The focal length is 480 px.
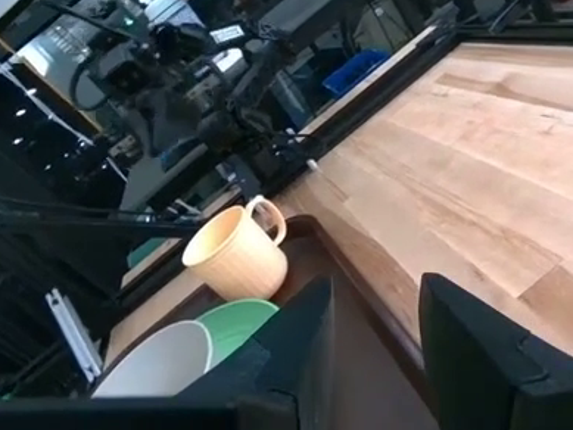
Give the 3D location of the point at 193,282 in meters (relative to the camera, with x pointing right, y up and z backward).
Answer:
(-0.137, -0.100, -0.730)

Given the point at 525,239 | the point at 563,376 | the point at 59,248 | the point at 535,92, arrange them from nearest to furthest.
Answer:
the point at 563,376, the point at 525,239, the point at 535,92, the point at 59,248

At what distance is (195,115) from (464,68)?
38.6 cm

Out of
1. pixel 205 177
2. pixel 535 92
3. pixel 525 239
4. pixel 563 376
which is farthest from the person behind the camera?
pixel 205 177

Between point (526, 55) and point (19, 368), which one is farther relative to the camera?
point (19, 368)

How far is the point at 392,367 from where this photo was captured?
0.354 m

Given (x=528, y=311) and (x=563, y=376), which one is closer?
(x=563, y=376)

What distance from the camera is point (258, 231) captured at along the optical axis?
1.739ft

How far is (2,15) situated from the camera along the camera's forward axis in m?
3.278

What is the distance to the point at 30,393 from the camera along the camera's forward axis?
0.801 meters

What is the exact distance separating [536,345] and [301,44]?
1.103 m

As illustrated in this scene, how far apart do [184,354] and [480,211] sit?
0.985ft

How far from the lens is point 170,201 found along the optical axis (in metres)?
1.143

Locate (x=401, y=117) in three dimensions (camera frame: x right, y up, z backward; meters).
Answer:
(0.170, 0.144, -0.689)

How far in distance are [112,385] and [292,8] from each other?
1.118 metres

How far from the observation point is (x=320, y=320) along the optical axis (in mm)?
80

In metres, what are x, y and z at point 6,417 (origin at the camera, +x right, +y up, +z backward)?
(-0.020, -0.015, -0.037)

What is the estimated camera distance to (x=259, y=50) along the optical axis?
0.861 metres

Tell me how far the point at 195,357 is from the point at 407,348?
199mm

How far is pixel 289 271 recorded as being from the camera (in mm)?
559

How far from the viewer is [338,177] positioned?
2.202 feet

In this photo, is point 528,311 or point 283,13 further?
point 283,13

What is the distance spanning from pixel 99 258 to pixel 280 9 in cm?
92.2
